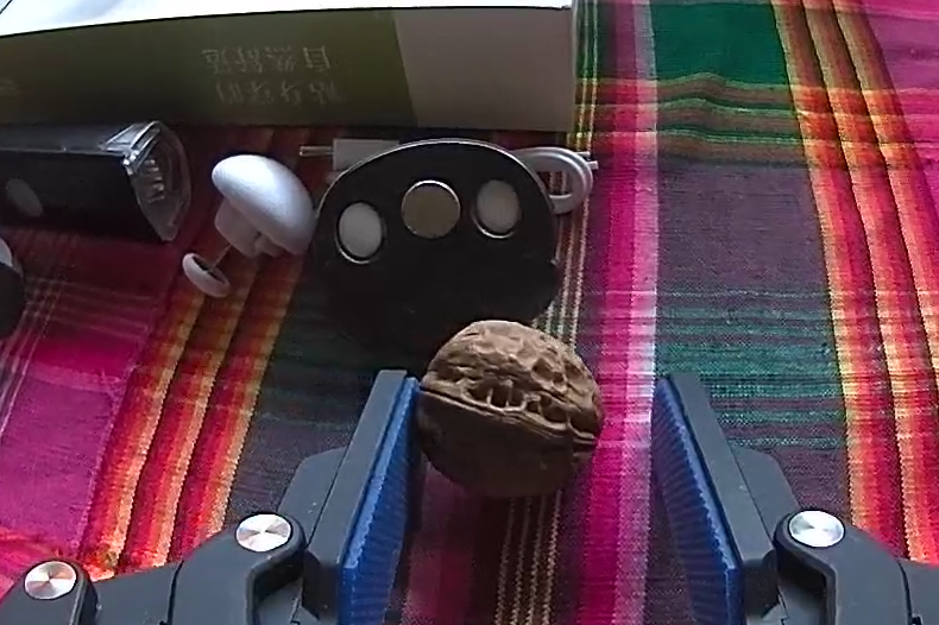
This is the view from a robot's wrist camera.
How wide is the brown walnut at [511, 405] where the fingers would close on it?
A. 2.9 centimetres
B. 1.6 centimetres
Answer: A. 2.9 centimetres
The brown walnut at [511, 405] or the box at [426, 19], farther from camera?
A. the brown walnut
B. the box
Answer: B. the box
